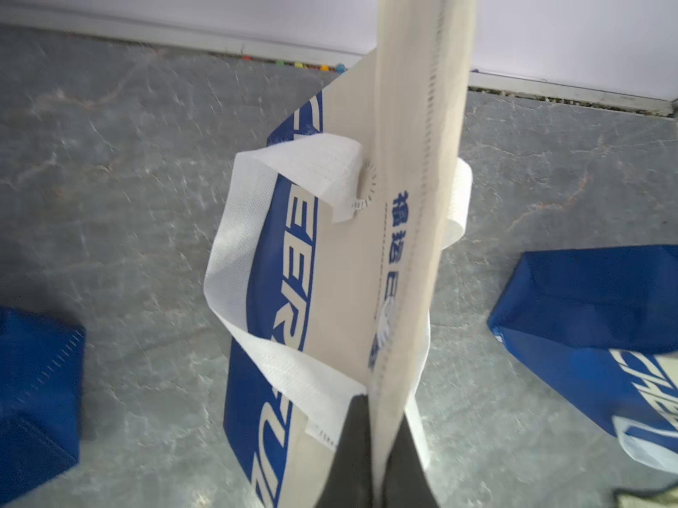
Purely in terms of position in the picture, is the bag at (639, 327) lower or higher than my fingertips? higher
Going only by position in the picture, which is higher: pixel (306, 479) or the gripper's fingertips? the gripper's fingertips
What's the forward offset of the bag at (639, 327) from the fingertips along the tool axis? ~0.123 m
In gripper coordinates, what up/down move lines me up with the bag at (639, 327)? 0.073 m down
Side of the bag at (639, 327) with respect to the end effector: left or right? right
